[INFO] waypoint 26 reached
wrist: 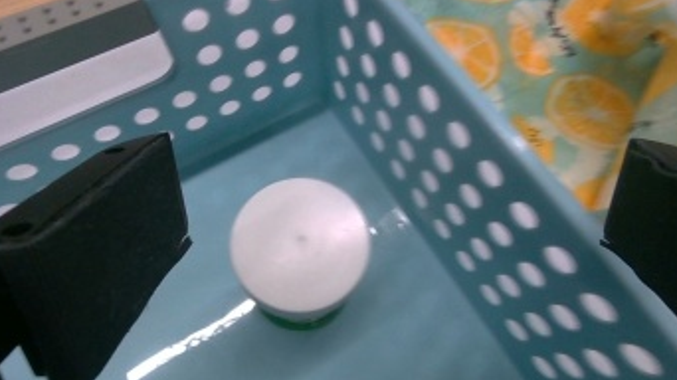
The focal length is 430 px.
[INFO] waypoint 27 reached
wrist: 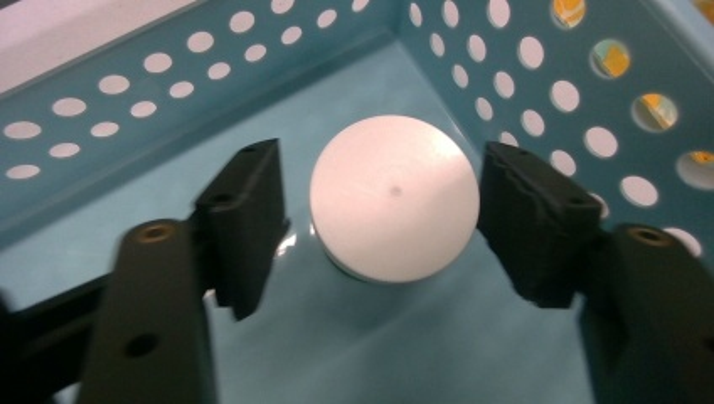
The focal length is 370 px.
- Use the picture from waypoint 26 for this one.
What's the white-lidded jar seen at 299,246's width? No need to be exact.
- Approximately 0.04 meters.
